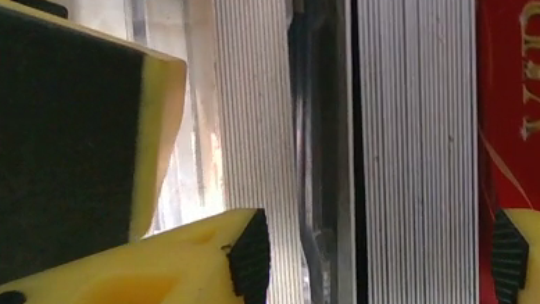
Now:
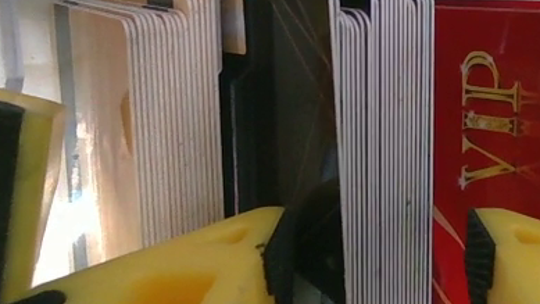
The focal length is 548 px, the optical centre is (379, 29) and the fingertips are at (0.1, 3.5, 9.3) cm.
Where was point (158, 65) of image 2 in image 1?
[236, 9]
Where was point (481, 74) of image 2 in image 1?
[538, 24]
